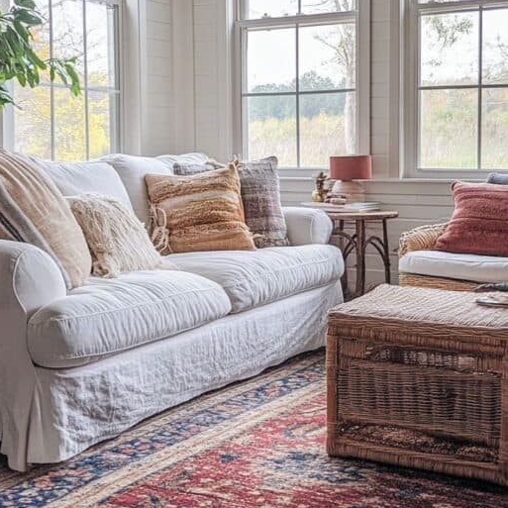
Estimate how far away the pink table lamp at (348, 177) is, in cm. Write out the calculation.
Opposite edges: (347, 155), (347, 200)
Physical size ≈ 25.2 cm
Size in the image = 200 - 155 = 45 px
Focal length ≈ 900 px
Distance = focal length × physical size / size in the image = 900 × 25.2 / 45 = 504.0 cm
